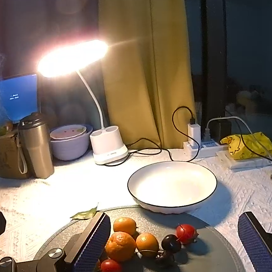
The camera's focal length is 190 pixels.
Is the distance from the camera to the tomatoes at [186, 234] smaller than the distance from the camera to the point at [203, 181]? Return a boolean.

True

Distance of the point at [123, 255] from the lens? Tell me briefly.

8.6 inches.

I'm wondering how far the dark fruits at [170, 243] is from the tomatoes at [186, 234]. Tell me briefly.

1.1 inches or so.

